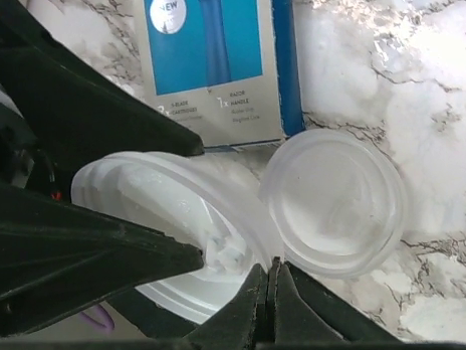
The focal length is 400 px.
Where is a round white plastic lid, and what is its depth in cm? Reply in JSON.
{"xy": [332, 193], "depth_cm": 26.5}
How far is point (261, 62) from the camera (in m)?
0.247
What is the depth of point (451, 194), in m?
0.245
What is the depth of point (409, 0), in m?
0.233
